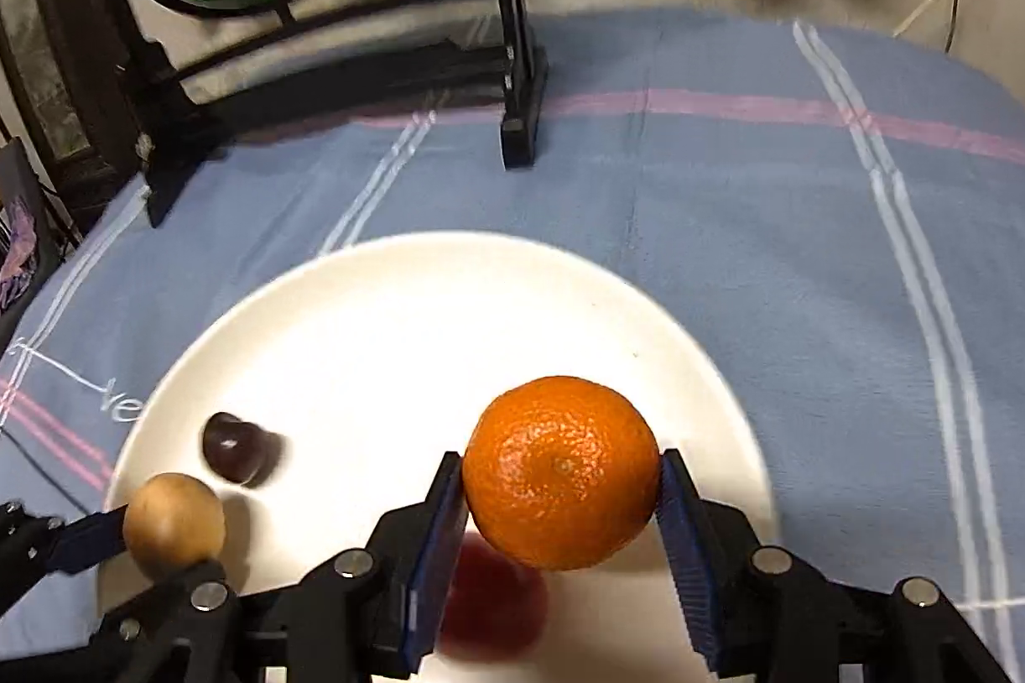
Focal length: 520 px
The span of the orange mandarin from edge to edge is 1.7 inches.
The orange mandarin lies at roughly 4.1 inches from the camera.
